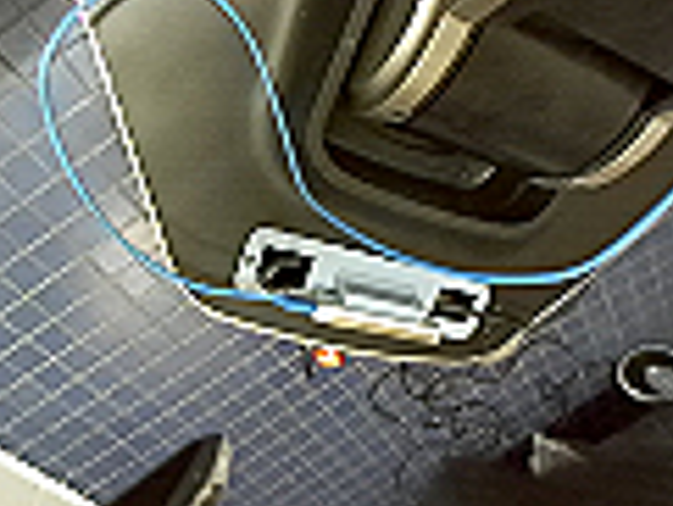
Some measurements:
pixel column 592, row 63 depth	11 inches
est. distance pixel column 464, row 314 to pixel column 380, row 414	23 inches
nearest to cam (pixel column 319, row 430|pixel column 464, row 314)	pixel column 464, row 314
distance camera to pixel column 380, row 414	38 inches
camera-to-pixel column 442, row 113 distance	11 inches
